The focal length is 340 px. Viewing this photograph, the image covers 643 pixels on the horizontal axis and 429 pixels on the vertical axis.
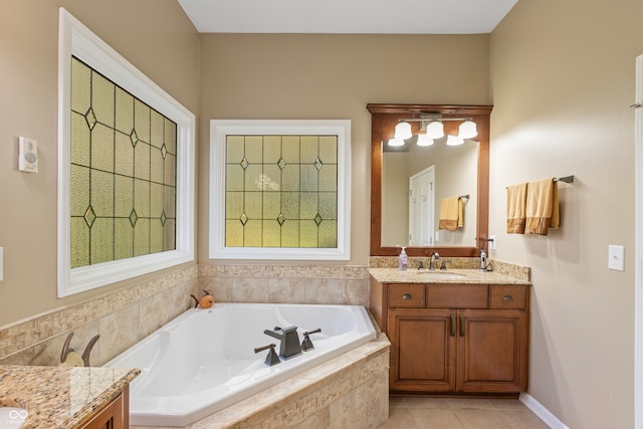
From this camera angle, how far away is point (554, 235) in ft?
6.77

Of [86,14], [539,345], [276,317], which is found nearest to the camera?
[86,14]

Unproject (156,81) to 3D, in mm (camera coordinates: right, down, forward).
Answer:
(-1091, -875, 2211)

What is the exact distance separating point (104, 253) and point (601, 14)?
9.52ft

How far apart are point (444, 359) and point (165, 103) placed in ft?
8.69

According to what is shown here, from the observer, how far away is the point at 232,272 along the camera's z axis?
2898 mm

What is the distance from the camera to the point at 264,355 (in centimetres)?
247

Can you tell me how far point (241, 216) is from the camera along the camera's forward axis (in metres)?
3.00

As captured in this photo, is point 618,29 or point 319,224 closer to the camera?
point 618,29

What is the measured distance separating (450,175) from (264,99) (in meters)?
1.75

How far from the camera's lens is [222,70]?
292 cm

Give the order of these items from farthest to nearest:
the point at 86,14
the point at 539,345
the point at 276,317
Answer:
1. the point at 276,317
2. the point at 539,345
3. the point at 86,14

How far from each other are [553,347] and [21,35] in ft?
10.0

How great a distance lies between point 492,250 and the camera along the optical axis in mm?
2793

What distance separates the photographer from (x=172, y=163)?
2629 millimetres

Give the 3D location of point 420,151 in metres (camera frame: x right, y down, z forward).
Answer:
(0.86, -0.55, 2.92)

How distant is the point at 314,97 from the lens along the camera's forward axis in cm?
291

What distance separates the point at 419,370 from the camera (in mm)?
2332

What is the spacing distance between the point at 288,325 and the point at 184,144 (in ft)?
5.53

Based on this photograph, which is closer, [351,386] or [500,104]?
[351,386]

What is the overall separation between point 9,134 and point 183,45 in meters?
1.73

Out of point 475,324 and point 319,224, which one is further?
point 319,224

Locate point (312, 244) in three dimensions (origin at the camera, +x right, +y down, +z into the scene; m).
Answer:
(-0.08, 0.27, 3.00)
